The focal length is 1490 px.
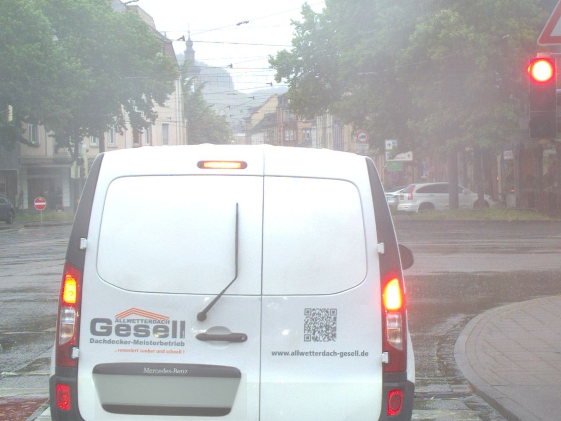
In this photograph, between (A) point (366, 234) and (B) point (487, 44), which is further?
(B) point (487, 44)

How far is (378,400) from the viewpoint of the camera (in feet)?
22.5

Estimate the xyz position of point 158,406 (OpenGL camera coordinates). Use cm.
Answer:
(-56, -89, -683)

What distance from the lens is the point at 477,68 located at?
213 feet

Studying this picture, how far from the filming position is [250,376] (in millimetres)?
6825

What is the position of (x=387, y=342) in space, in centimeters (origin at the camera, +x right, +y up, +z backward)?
(49, -60, -686)

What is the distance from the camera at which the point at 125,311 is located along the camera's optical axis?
691 cm

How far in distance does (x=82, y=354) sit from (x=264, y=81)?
4.97 ft

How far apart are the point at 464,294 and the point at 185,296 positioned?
1.30 metres

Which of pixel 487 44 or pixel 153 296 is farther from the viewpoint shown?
pixel 487 44

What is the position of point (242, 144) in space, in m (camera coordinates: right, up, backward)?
(-0.18, 0.30, -6.89)

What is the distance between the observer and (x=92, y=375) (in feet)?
22.5

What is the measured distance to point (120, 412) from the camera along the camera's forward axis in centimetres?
674

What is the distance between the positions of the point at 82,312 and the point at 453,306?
171 cm

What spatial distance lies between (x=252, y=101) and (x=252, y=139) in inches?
6.7

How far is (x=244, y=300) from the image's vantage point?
6.85m

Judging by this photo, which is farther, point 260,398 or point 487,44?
point 487,44

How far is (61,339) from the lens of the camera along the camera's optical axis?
692 centimetres

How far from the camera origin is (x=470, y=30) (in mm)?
60970

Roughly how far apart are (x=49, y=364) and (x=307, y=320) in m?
1.22

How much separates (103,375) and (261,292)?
0.82 meters
